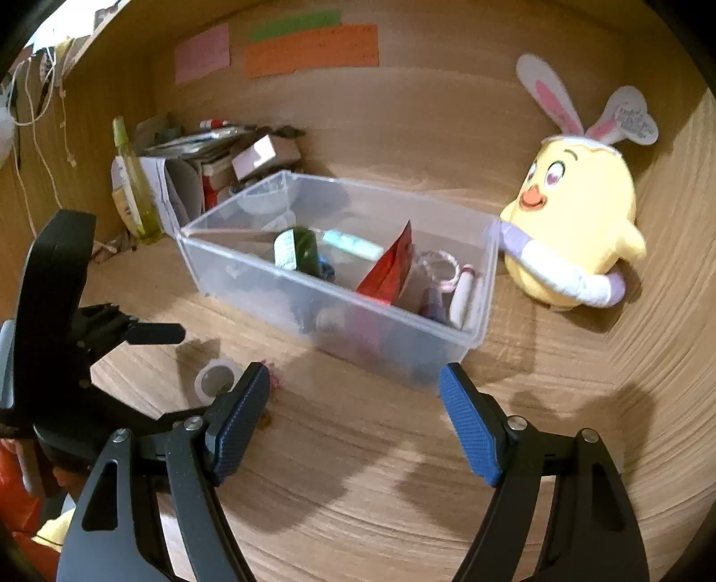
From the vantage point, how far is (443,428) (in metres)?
0.17

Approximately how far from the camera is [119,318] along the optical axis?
0.16 m

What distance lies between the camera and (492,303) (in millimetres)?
252

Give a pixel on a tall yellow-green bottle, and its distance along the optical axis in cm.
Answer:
[134,188], 29.5 cm

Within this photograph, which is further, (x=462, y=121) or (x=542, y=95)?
(x=462, y=121)

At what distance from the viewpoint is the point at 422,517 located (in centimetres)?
12.2

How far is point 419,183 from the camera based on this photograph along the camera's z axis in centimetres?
34.6

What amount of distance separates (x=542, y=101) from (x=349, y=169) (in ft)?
0.92

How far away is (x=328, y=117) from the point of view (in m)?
0.32

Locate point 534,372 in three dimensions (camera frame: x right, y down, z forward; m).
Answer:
(0.154, 0.063, 0.192)

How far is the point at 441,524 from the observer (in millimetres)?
117

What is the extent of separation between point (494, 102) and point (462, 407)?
33.4 centimetres

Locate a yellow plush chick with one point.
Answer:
(577, 223)

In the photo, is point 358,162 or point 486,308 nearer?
point 486,308

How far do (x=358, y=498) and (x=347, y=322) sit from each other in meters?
0.11

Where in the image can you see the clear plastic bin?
[251,268]

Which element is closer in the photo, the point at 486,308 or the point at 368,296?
the point at 486,308

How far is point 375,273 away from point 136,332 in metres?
0.19

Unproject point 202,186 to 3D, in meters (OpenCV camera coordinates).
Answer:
(-0.217, -0.161, 0.333)

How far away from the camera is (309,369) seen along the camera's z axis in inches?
8.09
